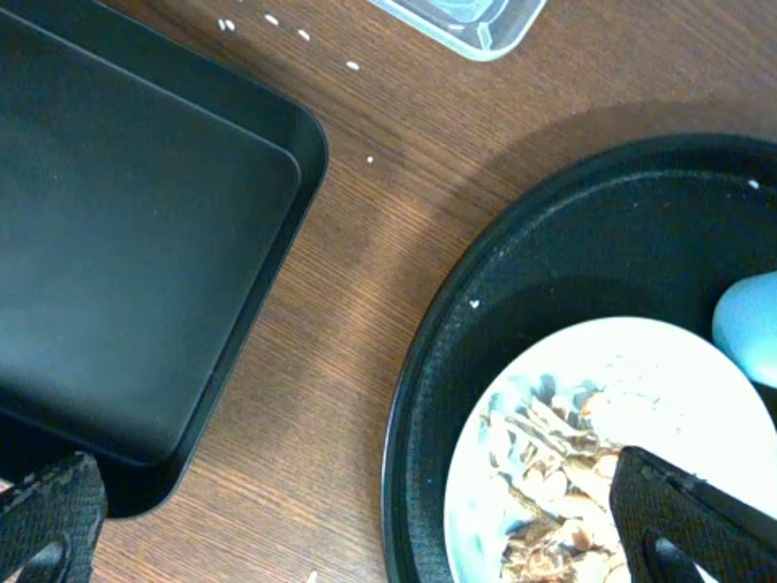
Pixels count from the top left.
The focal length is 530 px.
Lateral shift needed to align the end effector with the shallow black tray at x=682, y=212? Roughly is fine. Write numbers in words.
right one hundred seventy-nine millimetres

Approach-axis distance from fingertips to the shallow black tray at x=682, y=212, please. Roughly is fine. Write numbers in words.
two hundred twelve millimetres

